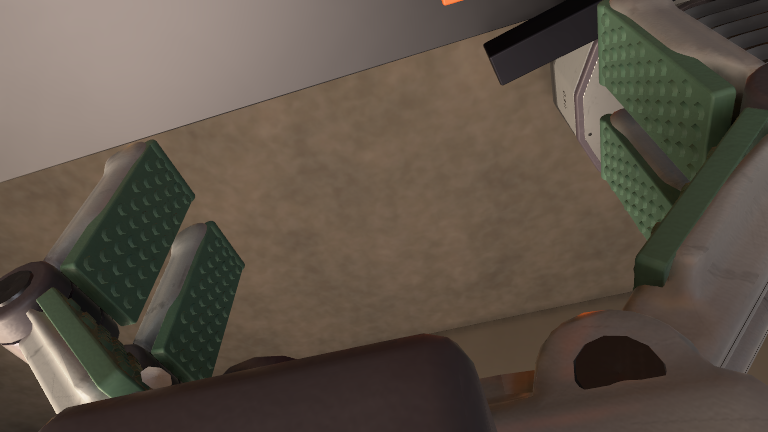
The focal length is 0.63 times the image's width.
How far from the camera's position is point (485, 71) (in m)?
1.289

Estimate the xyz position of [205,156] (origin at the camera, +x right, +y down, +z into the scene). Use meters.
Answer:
(-0.521, -0.174, 1.432)

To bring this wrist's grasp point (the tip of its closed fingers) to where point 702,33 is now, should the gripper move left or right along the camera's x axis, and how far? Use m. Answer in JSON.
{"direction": "right", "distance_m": 0.056}

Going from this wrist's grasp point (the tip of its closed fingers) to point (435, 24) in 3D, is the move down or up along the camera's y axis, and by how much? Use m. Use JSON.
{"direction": "up", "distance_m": 0.144}

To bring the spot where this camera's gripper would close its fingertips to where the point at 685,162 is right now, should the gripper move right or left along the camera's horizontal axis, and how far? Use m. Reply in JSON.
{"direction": "right", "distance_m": 0.054}

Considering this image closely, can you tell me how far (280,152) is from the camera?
1.432 meters

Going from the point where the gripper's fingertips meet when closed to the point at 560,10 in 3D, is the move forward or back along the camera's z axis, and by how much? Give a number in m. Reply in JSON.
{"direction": "forward", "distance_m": 0.258}

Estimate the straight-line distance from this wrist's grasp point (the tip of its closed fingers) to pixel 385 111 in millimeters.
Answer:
1251

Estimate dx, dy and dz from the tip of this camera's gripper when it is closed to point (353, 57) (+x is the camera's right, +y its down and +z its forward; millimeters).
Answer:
(-28, -122, 292)

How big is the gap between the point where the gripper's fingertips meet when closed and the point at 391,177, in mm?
1373

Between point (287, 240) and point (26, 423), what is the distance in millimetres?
1859

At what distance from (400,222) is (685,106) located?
154.3cm

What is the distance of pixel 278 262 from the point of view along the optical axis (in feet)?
5.676

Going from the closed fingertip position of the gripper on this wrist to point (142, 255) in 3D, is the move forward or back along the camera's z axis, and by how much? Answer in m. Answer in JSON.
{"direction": "back", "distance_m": 0.022}

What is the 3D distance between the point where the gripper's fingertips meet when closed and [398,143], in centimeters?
130.5

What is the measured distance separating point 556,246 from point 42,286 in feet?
5.796

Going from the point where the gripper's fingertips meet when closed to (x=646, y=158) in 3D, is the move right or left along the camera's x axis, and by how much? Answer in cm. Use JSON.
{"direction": "right", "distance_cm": 5.8}

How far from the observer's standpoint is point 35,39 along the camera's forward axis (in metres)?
0.408

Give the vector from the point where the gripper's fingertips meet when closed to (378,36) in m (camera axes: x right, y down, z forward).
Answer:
(-0.006, -0.136, 0.281)

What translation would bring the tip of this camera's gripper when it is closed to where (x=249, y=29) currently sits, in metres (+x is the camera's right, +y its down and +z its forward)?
(-0.113, -0.139, 0.274)
